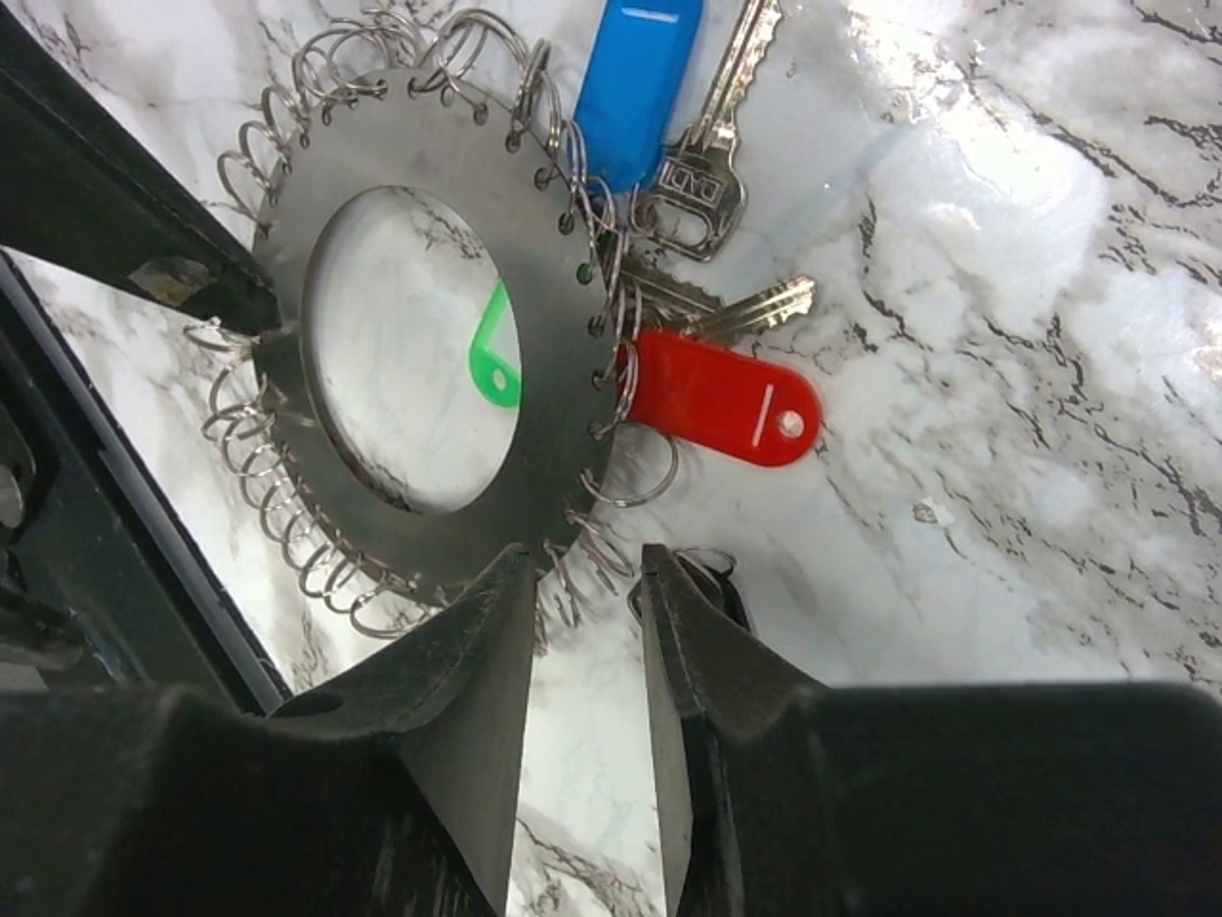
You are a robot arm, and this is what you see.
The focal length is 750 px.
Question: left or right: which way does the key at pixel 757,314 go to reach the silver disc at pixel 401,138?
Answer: Left.

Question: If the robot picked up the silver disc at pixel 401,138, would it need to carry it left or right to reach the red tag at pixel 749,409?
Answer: Right.

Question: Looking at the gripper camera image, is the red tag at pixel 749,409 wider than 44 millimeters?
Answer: No.

